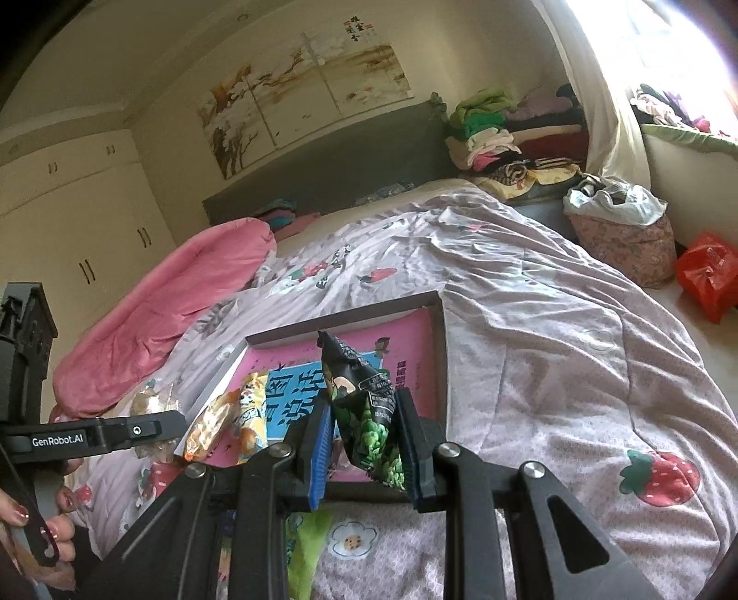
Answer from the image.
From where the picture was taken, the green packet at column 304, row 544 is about 15.2 cm away.
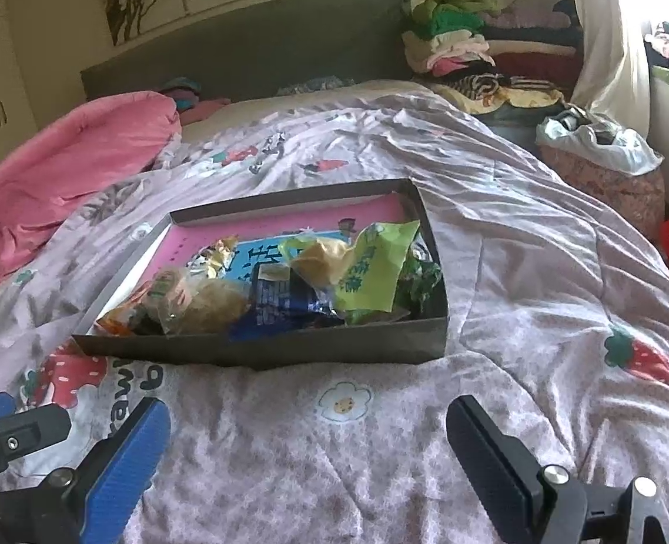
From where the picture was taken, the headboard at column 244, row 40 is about 180.5 cm away.
